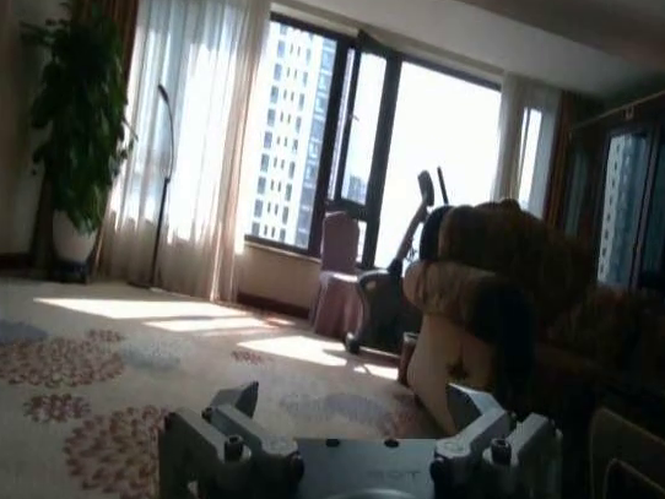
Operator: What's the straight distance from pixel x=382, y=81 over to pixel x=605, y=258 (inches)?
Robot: Looks like 99.6 inches.
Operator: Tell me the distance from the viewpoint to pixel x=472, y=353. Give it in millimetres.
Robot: Looks like 1785 millimetres.
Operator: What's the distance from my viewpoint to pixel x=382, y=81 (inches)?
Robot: Looks like 171.3 inches.
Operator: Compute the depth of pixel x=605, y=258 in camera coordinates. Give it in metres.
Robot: Somewhere near 3.652 metres.
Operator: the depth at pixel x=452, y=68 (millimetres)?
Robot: 4437 millimetres or so.
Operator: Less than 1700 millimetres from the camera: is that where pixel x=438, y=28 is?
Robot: No
